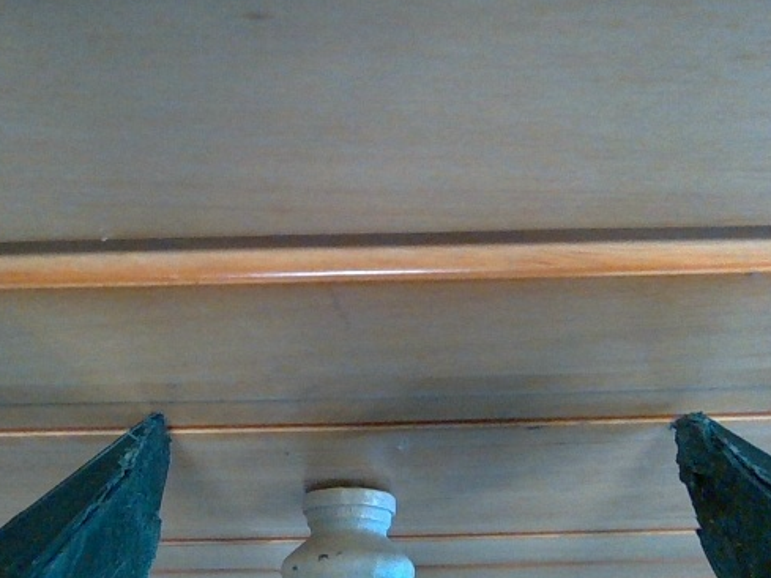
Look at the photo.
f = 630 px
[request] How far off is the knob from whoever took this picture? A rough figure will do.
[reply] around 11 cm
[request] Q: in the gripper's frame, how should the end effector translate to align with the knob? A rough figure will do.
[reply] left 1 cm, then down 3 cm
